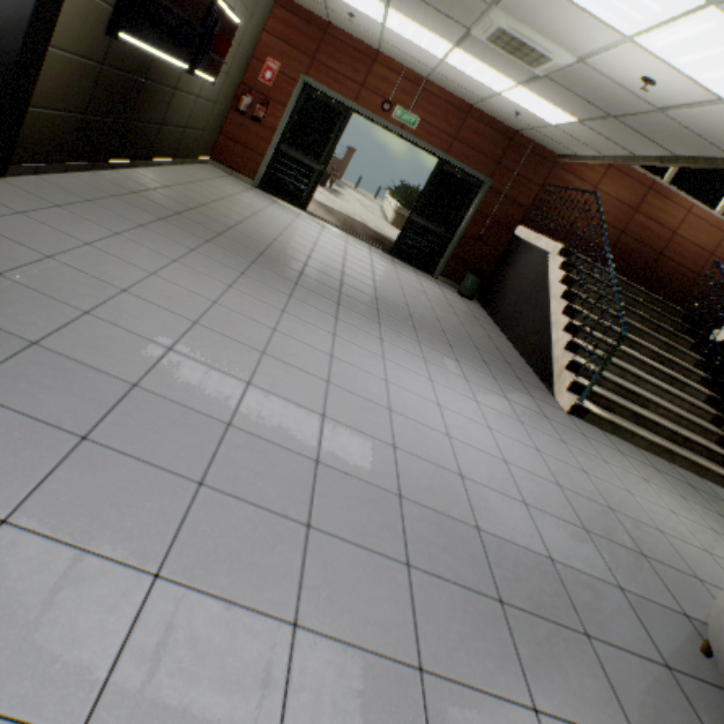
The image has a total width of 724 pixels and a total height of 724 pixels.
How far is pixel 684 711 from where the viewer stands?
8.30 ft

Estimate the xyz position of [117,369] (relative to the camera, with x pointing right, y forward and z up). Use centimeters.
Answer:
(-124, 273, -2)

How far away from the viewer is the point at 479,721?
77.5 inches

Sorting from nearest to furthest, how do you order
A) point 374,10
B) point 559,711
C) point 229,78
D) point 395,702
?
point 395,702, point 559,711, point 374,10, point 229,78

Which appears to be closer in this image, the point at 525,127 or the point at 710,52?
the point at 710,52

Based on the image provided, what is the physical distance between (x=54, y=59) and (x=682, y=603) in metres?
6.05

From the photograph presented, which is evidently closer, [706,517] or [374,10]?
[706,517]

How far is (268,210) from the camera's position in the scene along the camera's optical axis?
846 cm

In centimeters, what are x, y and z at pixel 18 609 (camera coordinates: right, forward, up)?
(-94, 158, -66)

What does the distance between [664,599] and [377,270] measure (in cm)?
607

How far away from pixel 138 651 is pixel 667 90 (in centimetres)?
541

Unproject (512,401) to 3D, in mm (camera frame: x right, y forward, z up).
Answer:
(1598, 5512, -388)

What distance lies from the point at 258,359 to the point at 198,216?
3.22 m

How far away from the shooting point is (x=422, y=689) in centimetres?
197

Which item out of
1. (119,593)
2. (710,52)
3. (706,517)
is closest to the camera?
(119,593)

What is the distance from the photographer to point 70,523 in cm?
187

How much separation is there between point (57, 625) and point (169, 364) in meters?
1.60

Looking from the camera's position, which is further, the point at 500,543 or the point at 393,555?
the point at 500,543

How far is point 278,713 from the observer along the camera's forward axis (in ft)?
5.48

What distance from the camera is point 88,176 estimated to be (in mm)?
5365

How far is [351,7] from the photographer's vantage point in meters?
7.03

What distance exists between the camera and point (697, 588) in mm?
3716

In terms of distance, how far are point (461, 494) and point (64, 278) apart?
9.18 feet
